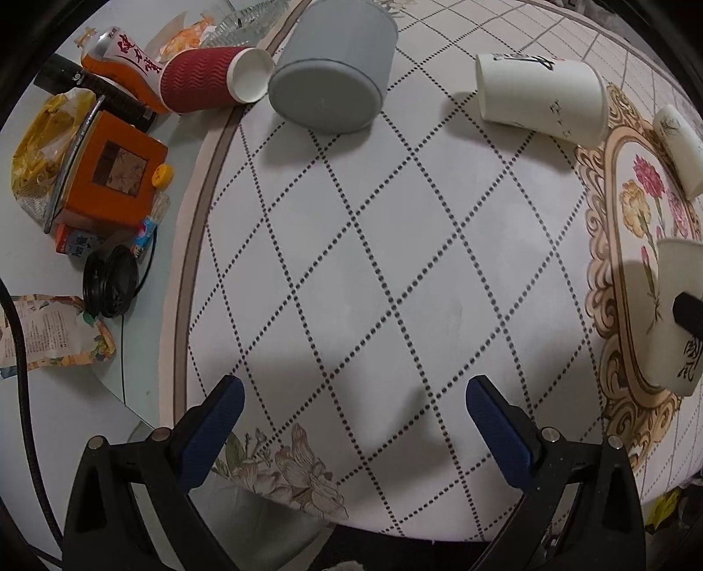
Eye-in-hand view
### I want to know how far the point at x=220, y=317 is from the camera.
Approximately 19.4 cm.

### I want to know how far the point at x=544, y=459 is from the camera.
Approximately 5.3 cm.

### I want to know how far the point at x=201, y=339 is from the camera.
Approximately 19.8 cm.

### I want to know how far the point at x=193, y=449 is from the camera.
Approximately 6.4 cm.

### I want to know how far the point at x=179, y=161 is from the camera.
Approximately 23.5 cm.

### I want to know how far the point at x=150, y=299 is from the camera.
Approximately 22.8 cm.

